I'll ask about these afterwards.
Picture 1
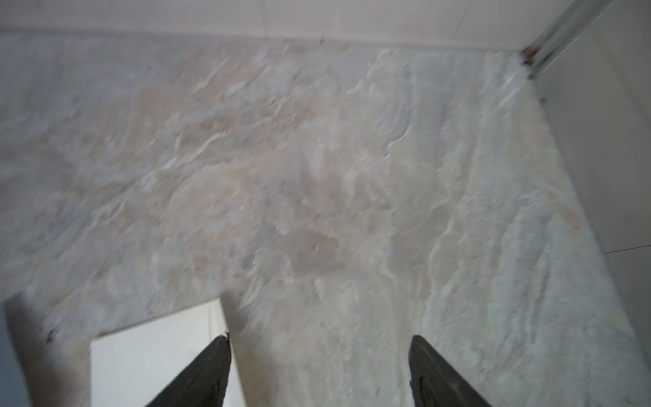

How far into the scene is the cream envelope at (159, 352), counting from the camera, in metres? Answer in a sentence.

From the lens, the cream envelope at (159, 352) is about 0.214 m away.

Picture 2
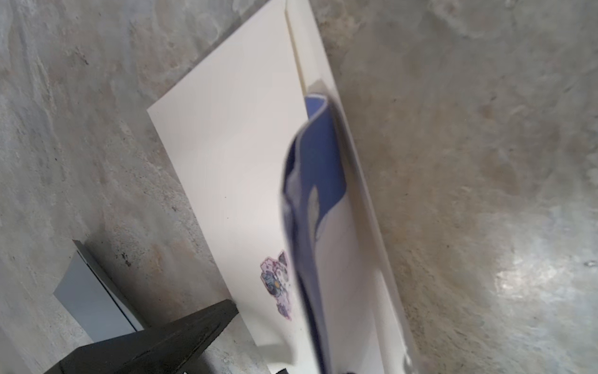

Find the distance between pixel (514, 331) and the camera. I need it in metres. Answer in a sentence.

From the viewpoint of this photo, pixel (514, 331) is 0.109 m away.

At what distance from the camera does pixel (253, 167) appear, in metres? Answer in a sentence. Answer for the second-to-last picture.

Pixel (253, 167) sits 0.283 m from the camera.

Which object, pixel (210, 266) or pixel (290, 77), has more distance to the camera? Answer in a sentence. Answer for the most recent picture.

Of pixel (210, 266) and pixel (290, 77), the one sitting further away is pixel (210, 266).

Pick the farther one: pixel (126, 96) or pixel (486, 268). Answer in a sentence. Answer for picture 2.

For pixel (126, 96) versus pixel (486, 268), the deeper object is pixel (126, 96).

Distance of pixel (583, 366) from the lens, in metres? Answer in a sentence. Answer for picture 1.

Pixel (583, 366) appears at a camera distance of 0.229 m.

